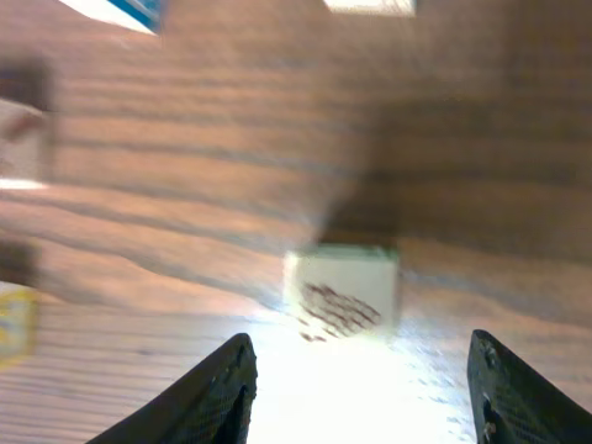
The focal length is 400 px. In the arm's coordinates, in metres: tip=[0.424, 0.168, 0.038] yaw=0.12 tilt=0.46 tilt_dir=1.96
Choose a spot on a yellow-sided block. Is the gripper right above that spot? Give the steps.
Yellow-sided block: at (0, 302)
Going straight down, the gripper lands at: (362, 344)
Error right in the image ≈ -0.136 m
Error up in the image ≈ 0.005 m
Image right, in the arm's axes = (cos(yaw), sin(yaw)) = (cos(0.12), sin(0.12)) = (0.993, 0.120)
Image up, in the arm's axes = (-sin(yaw), cos(yaw)) = (-0.120, 0.993)
Move = error right × image right + error up × image up = -0.136 × (0.993, 0.120) + 0.005 × (-0.120, 0.993) = (-0.136, -0.011) m
New position = tip + move = (0.424, 0.168) + (-0.136, -0.011) = (0.288, 0.157) m
Distance to move = √((-0.136)² + (-0.011)²) = 0.136 m
Lined up (within 0.02 m)? 0.136 ≥ 0.02, so no
